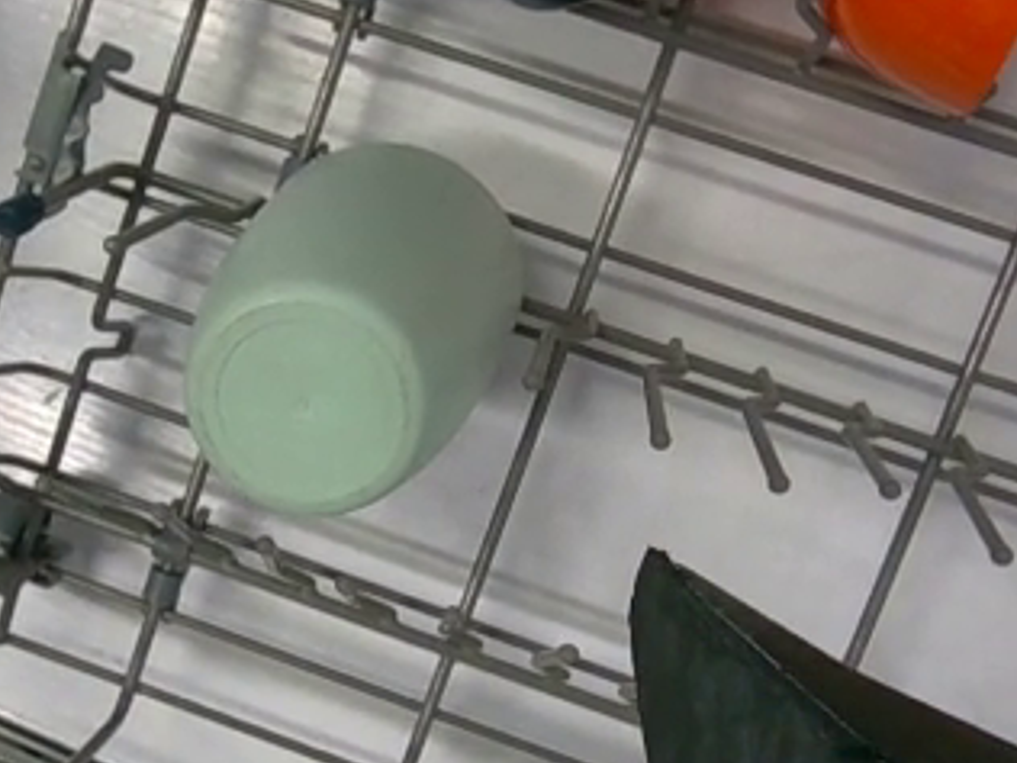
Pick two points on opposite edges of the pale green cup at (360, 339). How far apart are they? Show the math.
Real span ≈ 6.1 cm
Edges: (235, 245), (464, 417)
Apparent span = sqrt((464 - 235)^2 + (417 - 245)^2) = 286 px
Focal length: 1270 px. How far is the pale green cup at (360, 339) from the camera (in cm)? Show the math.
Distance from the camera = focal length * real span / apparent span = 1270 * 6.1 / 286 = 27.1 cm
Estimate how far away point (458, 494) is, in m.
0.41
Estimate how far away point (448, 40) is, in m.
0.39
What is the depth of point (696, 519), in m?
0.40
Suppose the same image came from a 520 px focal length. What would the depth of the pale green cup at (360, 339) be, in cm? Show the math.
Distance from the camera = focal length * real span / apparent span = 520 * 6.1 / 286 = 11.1 cm
